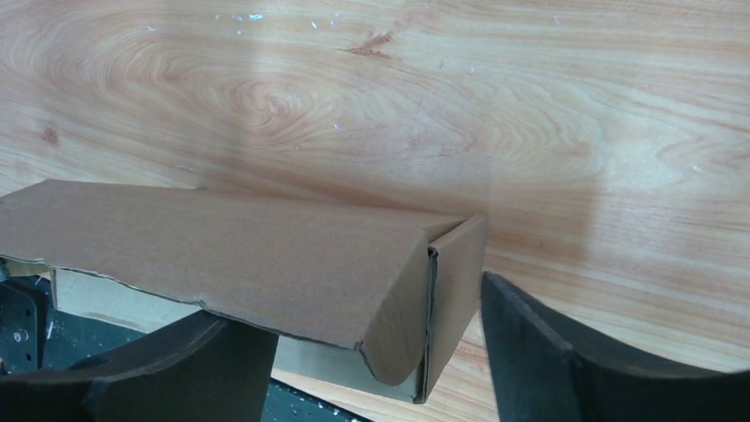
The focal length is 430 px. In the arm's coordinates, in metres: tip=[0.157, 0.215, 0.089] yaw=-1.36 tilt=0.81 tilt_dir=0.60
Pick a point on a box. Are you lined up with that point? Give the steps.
Box: pixel (348, 277)
Going straight down, the gripper lands at: (429, 249)
Error right in the image ≈ 0.011 m (as if seen from straight overhead; perspective puts the point's pixel left of the landing spot)
Error up in the image ≈ 0.012 m (as if seen from straight overhead; perspective puts the point's pixel below the landing spot)
Image right, in the arm's axes = (cos(yaw), sin(yaw)) = (cos(-1.36), sin(-1.36)) = (0.209, -0.978)
Image up, in the arm's axes = (-sin(yaw), cos(yaw)) = (0.978, 0.209)
Move = error right × image right + error up × image up = 0.011 × (0.209, -0.978) + 0.012 × (0.978, 0.209) = (0.014, -0.008) m
New position = tip + move = (0.157, 0.215) + (0.014, -0.008) = (0.171, 0.207) m
Distance to move = √(0.014² + (-0.008)²) = 0.016 m
Lined up (within 0.02 m)? 0.016 < 0.02, so yes
